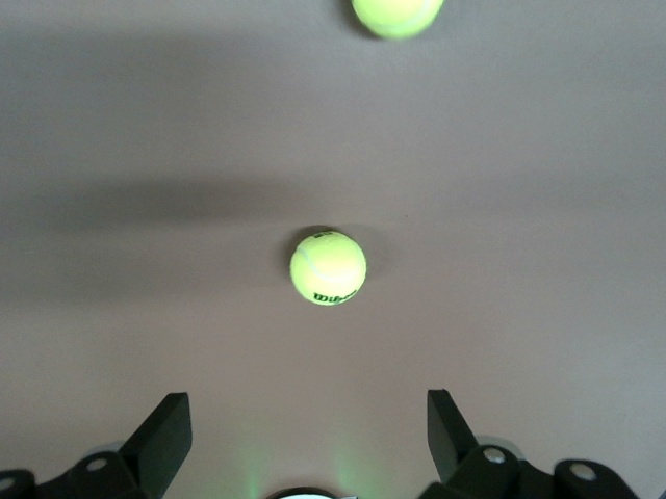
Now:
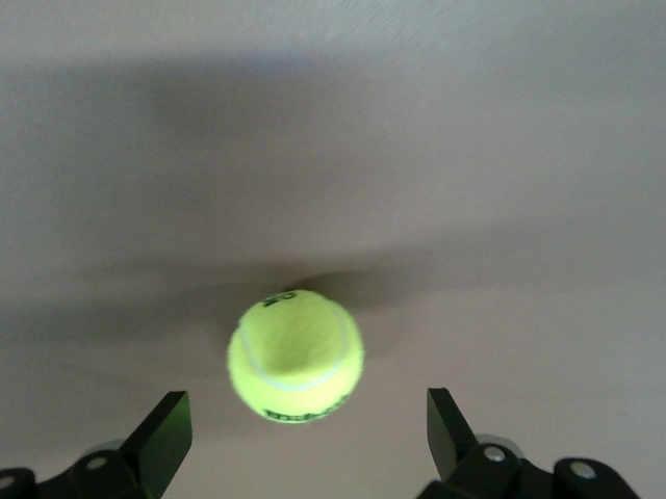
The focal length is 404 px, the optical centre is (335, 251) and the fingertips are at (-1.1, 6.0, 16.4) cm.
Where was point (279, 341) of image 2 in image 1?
[325, 255]
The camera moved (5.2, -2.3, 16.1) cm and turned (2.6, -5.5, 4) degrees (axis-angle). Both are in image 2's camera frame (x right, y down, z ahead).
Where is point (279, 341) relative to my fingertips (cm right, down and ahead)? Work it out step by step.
Match in image 1: (325, 255)
Lens distortion: small
Corrected for the turn = (325, 255) rotated by (-2.6, 5.5, -4) degrees = (365, 273)
Shift in x = 365 - 279 = 86 px
Pixels from centre = 365 - 335 = 30 px
Depth = (focal length * move right - pixels from centre * move ahead) / shift = (404 * 5.2 - 30 * 16.1) / 86 = (2100.8 - 483) / 86 = 1617.8 / 86 = 18.8 cm
Right of the camera = (x - centre x) * depth / focal length = (279 - 335) * 18.8 / 404 = -2.6 cm
Down from the camera = (y - centre y) * depth / focal length = (341 - 251) * 18.8 / 404 = 4.2 cm
Offset = (right, down, depth) - fingertips = (-2.6, 4.2, 18.8) - (-1.1, 6.0, 16.4) = (-1.5, -1.8, 2.4) cm
If I closed now, would that point be between the fingertips? no
